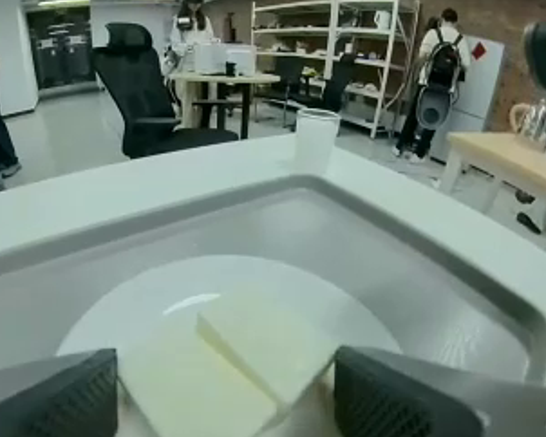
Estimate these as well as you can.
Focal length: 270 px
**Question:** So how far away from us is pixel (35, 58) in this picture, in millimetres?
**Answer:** 3372 mm

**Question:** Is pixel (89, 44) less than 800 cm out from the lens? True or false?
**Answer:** true

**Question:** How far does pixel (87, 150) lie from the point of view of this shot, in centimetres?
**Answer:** 197.9 cm

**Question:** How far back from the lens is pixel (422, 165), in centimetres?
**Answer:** 232.9 cm

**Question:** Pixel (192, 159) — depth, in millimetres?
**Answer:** 286 mm

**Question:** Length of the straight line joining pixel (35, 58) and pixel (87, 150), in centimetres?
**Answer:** 375.9 cm

